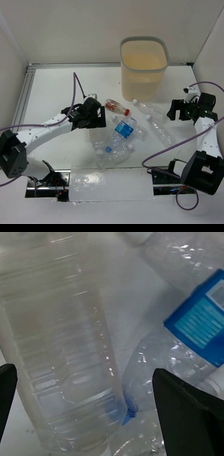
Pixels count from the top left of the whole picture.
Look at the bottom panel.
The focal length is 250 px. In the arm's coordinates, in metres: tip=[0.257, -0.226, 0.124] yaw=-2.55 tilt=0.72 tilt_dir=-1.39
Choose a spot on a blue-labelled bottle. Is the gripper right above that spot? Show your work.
Blue-labelled bottle: pixel (222, 312)
Going straight down, the gripper lands at: (51, 336)
Error right in the image ≈ 0.122 m
Error up in the image ≈ 0.029 m
Image right, in the arm's axes = (cos(yaw), sin(yaw)) = (cos(-2.55), sin(-2.55)) = (-0.830, -0.558)
Image up, in the arm's axes = (-sin(yaw), cos(yaw)) = (0.558, -0.830)
Move = error right · image right + error up · image up = 0.122 · (-0.830, -0.558) + 0.029 · (0.558, -0.830) = (-0.085, -0.092) m
Goal = tip + move = (0.257, -0.226) + (-0.085, -0.092) = (0.172, -0.318) m
Length of the move = √((-0.085)² + (-0.092)²) = 0.125 m
Lined up (within 0.02 m)? 0.125 ≥ 0.02, so no
